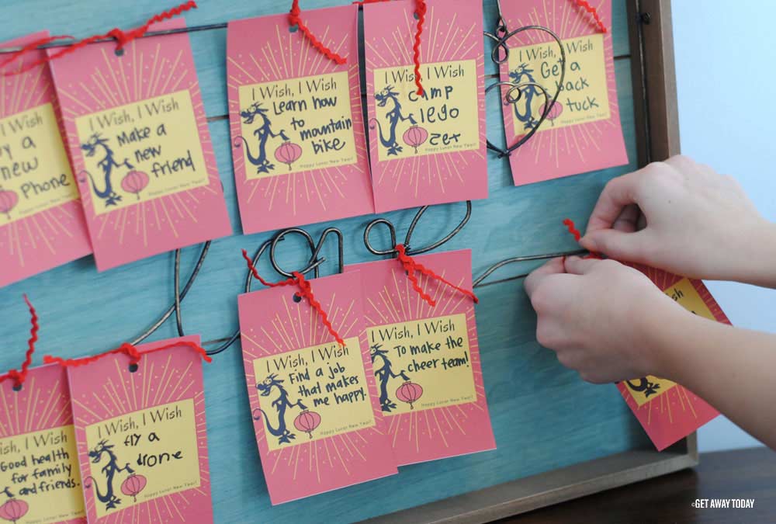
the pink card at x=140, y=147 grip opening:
7.6 cm
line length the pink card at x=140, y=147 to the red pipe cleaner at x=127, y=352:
11.5 cm
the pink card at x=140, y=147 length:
12.0 cm
